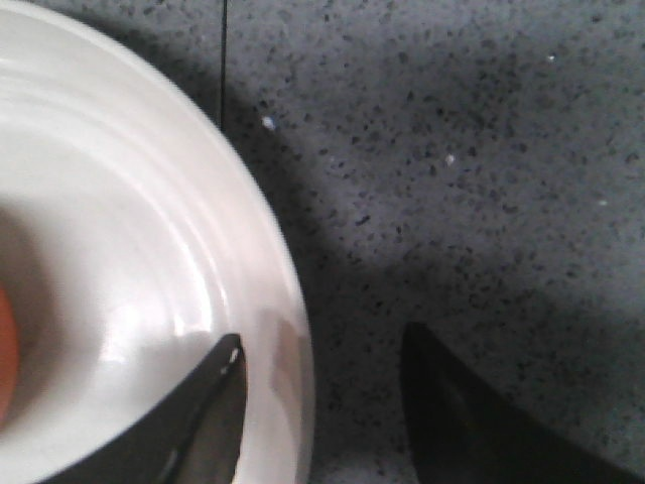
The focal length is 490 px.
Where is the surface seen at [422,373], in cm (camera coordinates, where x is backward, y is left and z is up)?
(-9.3, -1.9, -2.7)

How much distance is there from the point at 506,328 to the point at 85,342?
123 millimetres

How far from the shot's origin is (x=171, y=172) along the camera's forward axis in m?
0.139

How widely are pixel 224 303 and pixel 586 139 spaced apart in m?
0.115

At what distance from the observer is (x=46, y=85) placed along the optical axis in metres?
0.139

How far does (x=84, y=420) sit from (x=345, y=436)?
0.249 ft

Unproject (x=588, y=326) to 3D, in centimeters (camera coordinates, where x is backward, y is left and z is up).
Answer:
(-14.5, -7.8, -2.8)

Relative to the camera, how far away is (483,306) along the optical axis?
0.146 metres

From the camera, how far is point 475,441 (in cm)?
6.9

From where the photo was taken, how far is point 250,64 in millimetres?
149

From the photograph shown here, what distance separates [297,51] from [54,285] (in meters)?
0.100

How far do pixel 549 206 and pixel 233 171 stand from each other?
0.302 feet

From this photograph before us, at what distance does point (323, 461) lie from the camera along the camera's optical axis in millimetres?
146

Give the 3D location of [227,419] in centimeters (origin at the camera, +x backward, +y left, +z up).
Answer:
(-9.2, 1.7, -3.5)

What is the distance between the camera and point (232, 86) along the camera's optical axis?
0.149 m

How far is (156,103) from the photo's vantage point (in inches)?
4.94

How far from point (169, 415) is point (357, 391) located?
3.07 inches

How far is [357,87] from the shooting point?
148 mm
